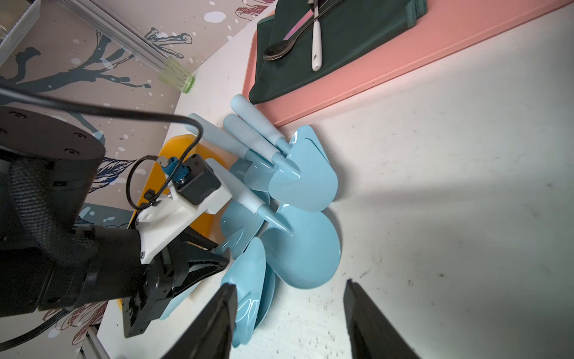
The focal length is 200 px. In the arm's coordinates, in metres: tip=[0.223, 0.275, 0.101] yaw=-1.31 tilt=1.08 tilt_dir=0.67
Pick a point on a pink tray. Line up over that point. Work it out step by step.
Pink tray: at (459, 23)
Spot straight below the gripper: (359, 291)
Gap right in the image ≈ 0.125 m
Gap up in the image ≈ 0.200 m
Image right, in the arm's axes = (cos(yaw), sin(yaw)) = (cos(-1.31), sin(-1.31)) = (0.258, -0.966)
Image up, in the arm's axes = (-sin(yaw), cos(yaw)) = (0.966, 0.258)
Move = gap right * image right + gap up * image up = 0.125 * (0.258, -0.966) + 0.200 * (0.966, 0.258) = (0.225, -0.069) m
Target = tip + move = (0.223, 0.275) + (0.225, -0.069) = (0.448, 0.206) m
Length of the move = sqrt(0.225^2 + (-0.069)^2) = 0.235 m
Lined up before the move (within 0.02 m)? 0.235 >= 0.02, so no
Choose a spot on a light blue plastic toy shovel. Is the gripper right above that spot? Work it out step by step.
Light blue plastic toy shovel: at (303, 183)
Spot straight below the gripper: (359, 291)
Gap right in the image ≈ -0.041 m
Gap up in the image ≈ 0.096 m
Image right, in the arm's axes = (cos(yaw), sin(yaw)) = (cos(-1.31), sin(-1.31)) = (0.258, -0.966)
Image up, in the arm's axes = (-sin(yaw), cos(yaw)) = (0.966, 0.258)
Move = gap right * image right + gap up * image up = -0.041 * (0.258, -0.966) + 0.096 * (0.966, 0.258) = (0.082, 0.064) m
Target = tip + move = (0.223, 0.275) + (0.082, 0.064) = (0.305, 0.339) m
Length of the move = sqrt(0.082^2 + 0.064^2) = 0.104 m
Lined up (within 0.02 m)? 0.104 >= 0.02, so no
